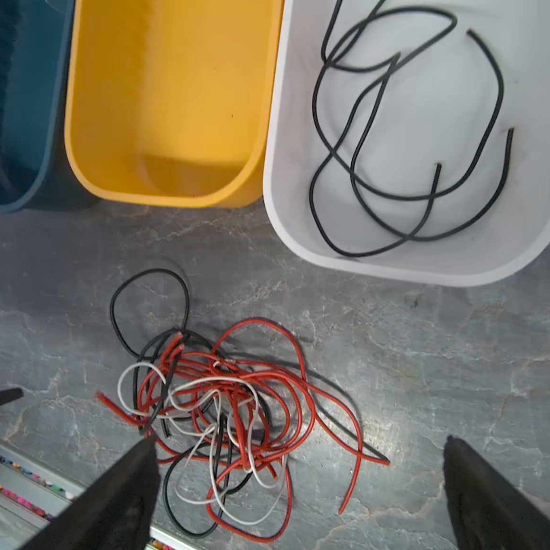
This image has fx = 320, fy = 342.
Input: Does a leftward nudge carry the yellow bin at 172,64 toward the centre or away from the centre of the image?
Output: away from the centre
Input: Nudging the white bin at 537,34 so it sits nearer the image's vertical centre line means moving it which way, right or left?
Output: left
